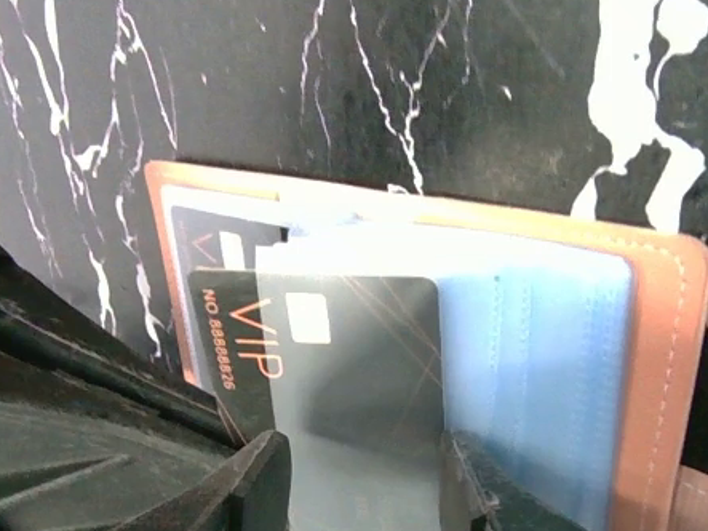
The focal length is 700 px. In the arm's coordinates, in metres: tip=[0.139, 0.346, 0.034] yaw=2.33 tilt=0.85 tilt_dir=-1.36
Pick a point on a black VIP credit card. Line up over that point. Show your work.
Black VIP credit card: pixel (322, 344)
Where the gripper would land: (381, 433)
Offset right in the picture ≈ -0.013 m
Offset up in the picture ≈ 0.020 m
Picture right, in the arm's axes = (cos(yaw), sin(yaw)) = (cos(2.33), sin(2.33)) = (-0.688, 0.725)
Picture up, in the arm's axes = (-sin(yaw), cos(yaw)) = (-0.725, -0.688)
Move = offset right × picture right + offset up × picture up = -0.013 × (-0.688, 0.725) + 0.020 × (-0.725, -0.688) = (-0.006, -0.023) m
Target = tip + move = (0.139, 0.346) + (-0.006, -0.023) = (0.133, 0.323) m
Length of the move = √((-0.006)² + (-0.023)²) = 0.024 m
Lined up already (within 0.02 m)? 0.024 ≥ 0.02, so no
